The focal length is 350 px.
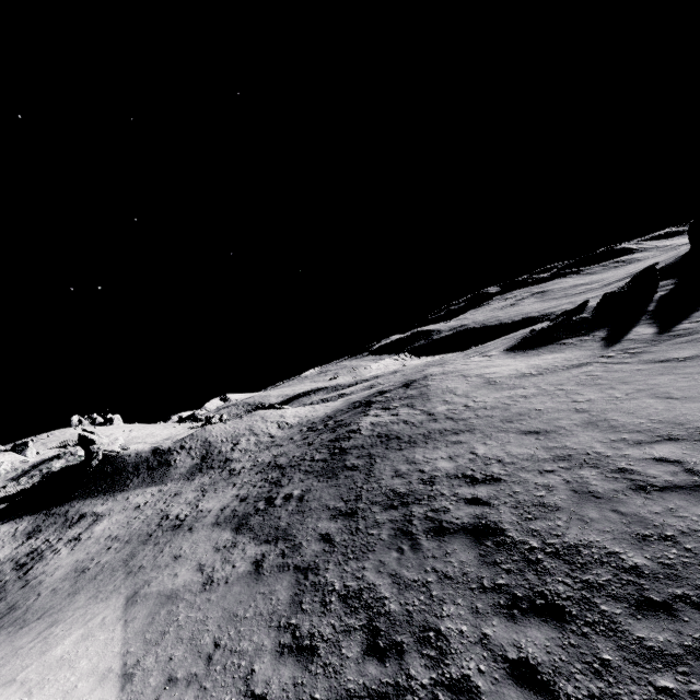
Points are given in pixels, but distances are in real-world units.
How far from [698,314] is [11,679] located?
31.0m

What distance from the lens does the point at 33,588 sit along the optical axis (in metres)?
14.6

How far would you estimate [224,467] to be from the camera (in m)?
25.0

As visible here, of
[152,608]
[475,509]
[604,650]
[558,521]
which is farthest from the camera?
[152,608]

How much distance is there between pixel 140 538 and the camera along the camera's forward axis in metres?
16.1

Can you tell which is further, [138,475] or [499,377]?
[138,475]

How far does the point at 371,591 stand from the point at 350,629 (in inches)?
33.0

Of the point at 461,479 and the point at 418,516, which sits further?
the point at 461,479

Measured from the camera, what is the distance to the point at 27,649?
9.02 meters

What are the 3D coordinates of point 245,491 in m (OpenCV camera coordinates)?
(-5.00, 6.78, 16.75)

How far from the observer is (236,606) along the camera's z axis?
26.5ft

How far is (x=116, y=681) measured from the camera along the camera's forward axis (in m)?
7.09

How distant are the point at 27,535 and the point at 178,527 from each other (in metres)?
18.4

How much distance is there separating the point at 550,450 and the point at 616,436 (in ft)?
5.34

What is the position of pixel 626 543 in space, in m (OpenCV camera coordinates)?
(4.69, 3.28, 5.95)

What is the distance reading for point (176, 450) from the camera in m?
31.4

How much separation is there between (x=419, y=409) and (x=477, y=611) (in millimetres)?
12676

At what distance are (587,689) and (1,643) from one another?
14.9 m

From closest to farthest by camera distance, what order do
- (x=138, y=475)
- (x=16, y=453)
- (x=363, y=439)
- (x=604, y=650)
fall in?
(x=604, y=650) < (x=363, y=439) < (x=138, y=475) < (x=16, y=453)

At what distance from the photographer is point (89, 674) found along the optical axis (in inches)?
292

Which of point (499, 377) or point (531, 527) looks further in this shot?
point (499, 377)

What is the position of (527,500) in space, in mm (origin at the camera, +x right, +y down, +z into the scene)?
(4045, 3422, 7965)

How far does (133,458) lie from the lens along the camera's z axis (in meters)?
32.0
